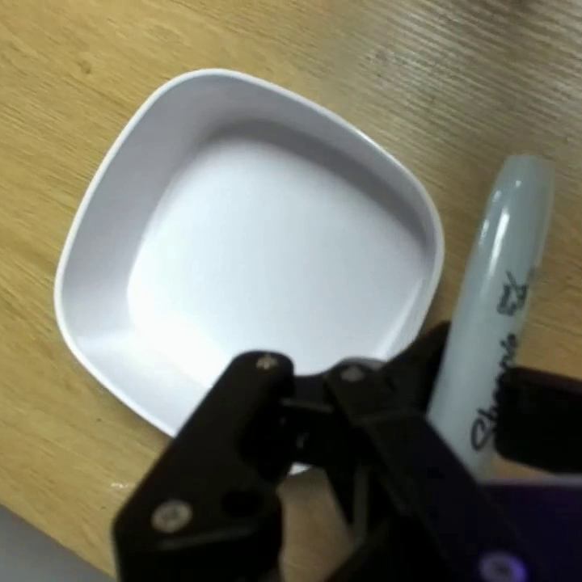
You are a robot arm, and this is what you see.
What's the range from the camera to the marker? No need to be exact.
approximately 0.14 m
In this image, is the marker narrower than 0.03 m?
yes
